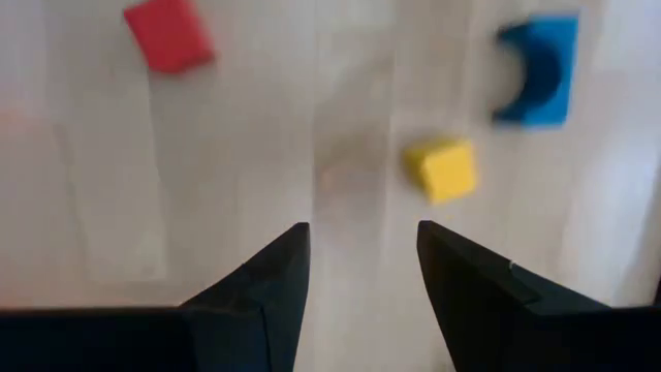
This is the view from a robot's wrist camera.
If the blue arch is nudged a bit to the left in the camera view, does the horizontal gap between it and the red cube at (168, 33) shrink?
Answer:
yes
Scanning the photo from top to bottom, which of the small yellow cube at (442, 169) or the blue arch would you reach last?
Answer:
the small yellow cube
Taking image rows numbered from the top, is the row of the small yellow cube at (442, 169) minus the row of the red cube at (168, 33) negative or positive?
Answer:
positive
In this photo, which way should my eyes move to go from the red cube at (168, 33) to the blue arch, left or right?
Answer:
right
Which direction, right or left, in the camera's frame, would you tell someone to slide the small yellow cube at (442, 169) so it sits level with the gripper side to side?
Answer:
left
